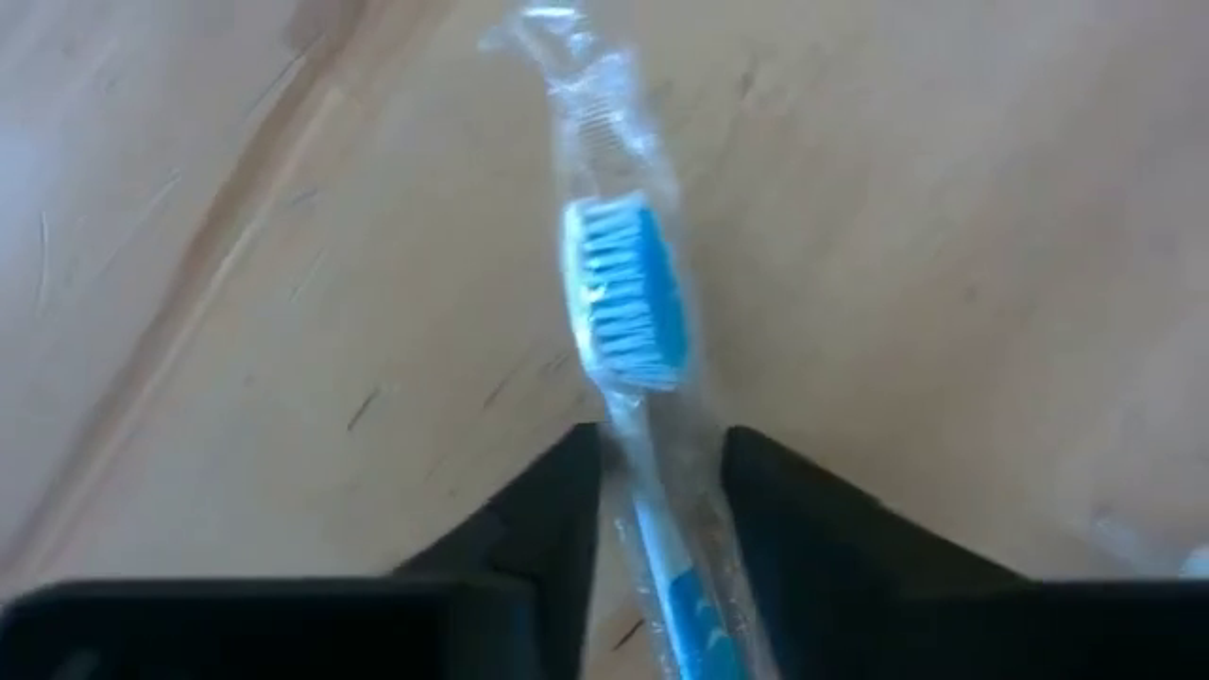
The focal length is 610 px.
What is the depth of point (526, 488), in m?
0.080
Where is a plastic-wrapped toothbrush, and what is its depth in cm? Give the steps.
Position in the image: (628, 308)
Edges: (580, 355), (691, 330)
Span in pixels = sqrt((691 - 580)^2 + (355 - 330)^2) = 114 px
Real span ≈ 1.7 cm
Distance = focal length * real span / span in pixels = 610 * 1.7 / 114 = 9.1 cm
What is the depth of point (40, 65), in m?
0.098
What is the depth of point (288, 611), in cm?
3.5
